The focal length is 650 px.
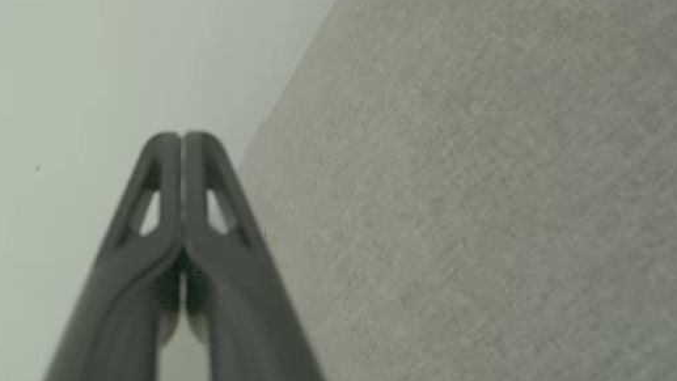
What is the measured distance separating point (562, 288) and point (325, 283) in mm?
141

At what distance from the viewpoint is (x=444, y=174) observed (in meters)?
0.264

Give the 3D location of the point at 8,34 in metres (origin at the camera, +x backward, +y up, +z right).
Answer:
(-0.571, 0.154, -0.325)

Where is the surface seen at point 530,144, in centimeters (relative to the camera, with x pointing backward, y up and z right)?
(-22.9, 1.6, 6.1)

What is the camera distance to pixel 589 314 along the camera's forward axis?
197 mm

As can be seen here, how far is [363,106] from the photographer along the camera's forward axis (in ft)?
1.114

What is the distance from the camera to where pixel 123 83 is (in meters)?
0.634

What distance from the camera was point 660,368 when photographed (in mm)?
178

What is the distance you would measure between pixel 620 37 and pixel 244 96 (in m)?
0.500

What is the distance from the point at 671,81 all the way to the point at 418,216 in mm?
108

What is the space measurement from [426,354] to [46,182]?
0.593 meters

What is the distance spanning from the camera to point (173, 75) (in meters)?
0.638

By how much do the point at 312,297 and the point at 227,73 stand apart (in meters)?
0.372

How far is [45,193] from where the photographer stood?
71.9 centimetres

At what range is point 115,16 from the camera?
58.1 cm

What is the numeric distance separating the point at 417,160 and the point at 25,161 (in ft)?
1.826

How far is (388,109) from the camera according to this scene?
31.6 cm

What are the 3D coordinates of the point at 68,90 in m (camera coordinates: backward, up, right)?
(-0.628, 0.104, -0.282)

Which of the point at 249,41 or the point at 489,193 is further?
the point at 249,41
